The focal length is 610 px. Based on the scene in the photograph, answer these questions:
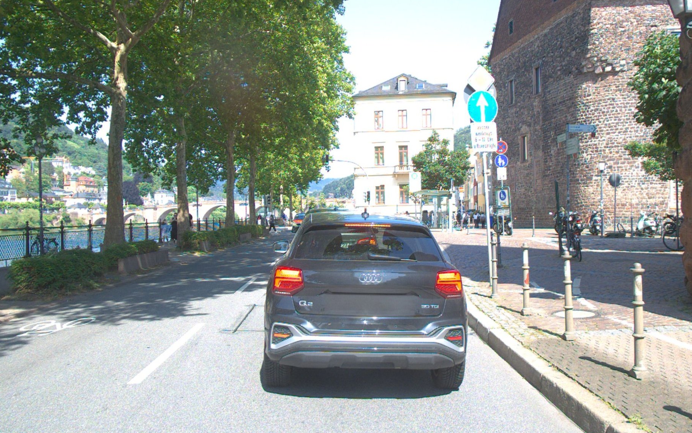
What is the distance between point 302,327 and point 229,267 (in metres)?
13.6

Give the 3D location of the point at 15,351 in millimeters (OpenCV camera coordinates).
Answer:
(-3976, 1539, 7399)

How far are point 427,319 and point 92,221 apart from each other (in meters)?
22.7

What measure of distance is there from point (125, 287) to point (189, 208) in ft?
43.9

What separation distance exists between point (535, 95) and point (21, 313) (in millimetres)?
42264

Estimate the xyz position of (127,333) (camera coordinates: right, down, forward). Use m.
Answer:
(-2.87, 1.46, 8.08)

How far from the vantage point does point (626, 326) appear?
688 centimetres

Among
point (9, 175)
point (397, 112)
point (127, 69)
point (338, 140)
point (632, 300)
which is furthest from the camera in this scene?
point (397, 112)

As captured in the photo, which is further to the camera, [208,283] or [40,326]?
[208,283]

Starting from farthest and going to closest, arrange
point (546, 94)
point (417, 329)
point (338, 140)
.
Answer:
point (338, 140) > point (546, 94) > point (417, 329)

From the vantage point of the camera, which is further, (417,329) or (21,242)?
(21,242)

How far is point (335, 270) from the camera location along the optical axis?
16.3ft

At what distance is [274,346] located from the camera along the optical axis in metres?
4.88

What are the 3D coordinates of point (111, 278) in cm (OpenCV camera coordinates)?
(-602, 151, 1576)

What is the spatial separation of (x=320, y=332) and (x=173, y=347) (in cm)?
293

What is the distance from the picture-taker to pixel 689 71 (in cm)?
789

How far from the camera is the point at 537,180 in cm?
4639

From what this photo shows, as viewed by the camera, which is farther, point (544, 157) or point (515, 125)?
point (515, 125)

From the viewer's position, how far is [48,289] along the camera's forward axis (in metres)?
12.3

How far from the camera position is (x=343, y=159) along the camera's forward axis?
180 feet

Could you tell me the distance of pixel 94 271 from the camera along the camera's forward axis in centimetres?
1441

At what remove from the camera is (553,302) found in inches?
349

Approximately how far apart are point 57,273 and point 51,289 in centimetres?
35
